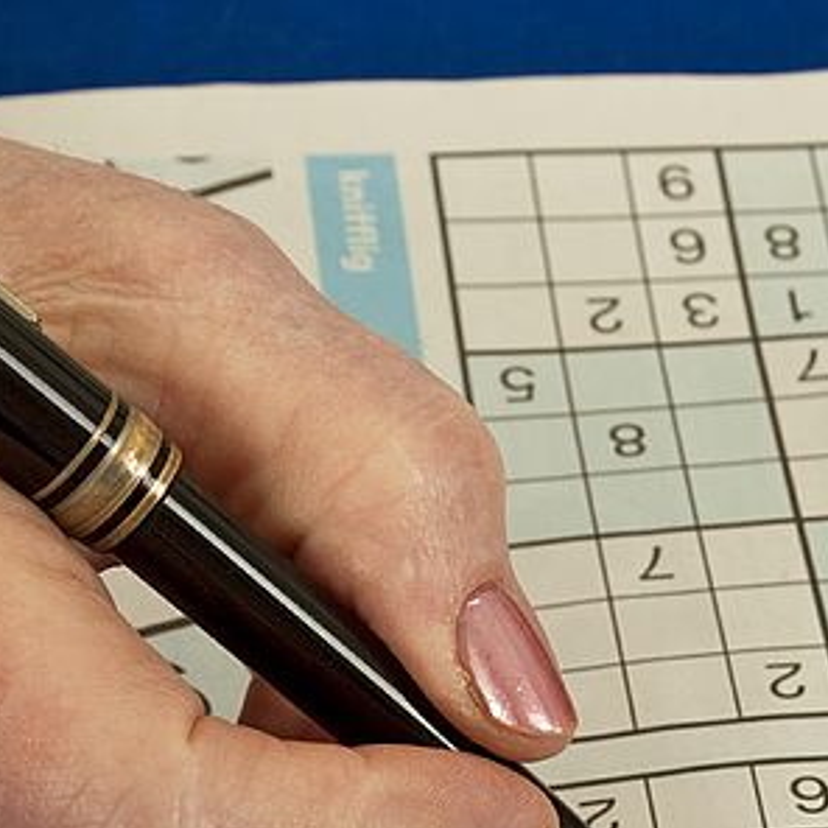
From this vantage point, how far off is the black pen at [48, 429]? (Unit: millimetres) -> approximately 344 mm
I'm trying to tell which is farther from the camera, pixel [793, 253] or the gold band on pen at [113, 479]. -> pixel [793, 253]
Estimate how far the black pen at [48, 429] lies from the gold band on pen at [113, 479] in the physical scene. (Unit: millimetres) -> approximately 8 mm
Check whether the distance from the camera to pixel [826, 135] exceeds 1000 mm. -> no
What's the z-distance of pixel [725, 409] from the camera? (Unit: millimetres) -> approximately 449 mm
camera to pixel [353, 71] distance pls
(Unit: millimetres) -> approximately 486 mm
